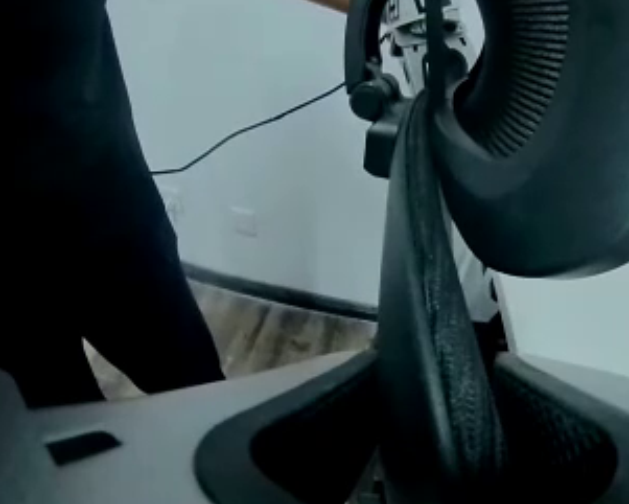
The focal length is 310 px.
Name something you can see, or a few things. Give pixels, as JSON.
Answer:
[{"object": "headrest", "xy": [594, 55]}]

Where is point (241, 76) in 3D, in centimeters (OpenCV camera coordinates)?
(-22.7, -46.4, 83.5)

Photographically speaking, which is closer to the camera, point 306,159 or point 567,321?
point 567,321

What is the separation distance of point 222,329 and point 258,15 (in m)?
1.045

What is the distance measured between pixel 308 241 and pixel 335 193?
22.1cm

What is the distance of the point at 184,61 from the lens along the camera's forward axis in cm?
86.1

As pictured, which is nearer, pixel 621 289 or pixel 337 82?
pixel 621 289

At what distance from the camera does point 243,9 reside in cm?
72.8

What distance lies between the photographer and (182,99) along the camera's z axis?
0.933 metres

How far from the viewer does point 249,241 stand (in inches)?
46.85

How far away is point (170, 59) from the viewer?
870mm

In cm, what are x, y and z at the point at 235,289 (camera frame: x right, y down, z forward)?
(-32.5, 15.4, 138.5)

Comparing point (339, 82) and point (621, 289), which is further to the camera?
point (339, 82)

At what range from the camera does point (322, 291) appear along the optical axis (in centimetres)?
125.7

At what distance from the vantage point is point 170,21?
803 millimetres

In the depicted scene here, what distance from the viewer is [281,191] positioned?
1.016m

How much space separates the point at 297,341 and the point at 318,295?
19.0 cm

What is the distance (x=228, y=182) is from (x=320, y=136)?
0.358m
